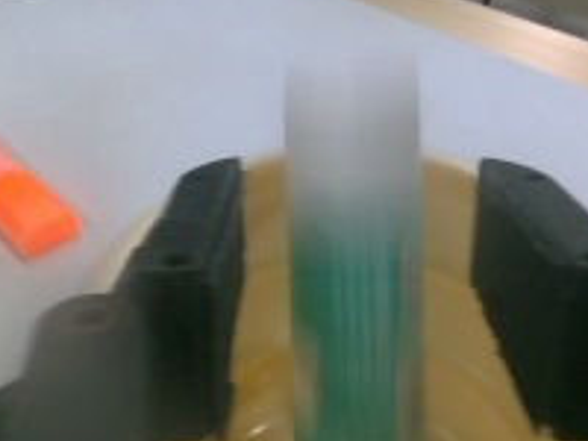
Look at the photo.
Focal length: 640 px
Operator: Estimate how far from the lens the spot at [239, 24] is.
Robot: 408 mm.
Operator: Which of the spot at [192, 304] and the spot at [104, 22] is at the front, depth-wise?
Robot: The spot at [192, 304].
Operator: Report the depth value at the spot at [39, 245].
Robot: 252 mm.
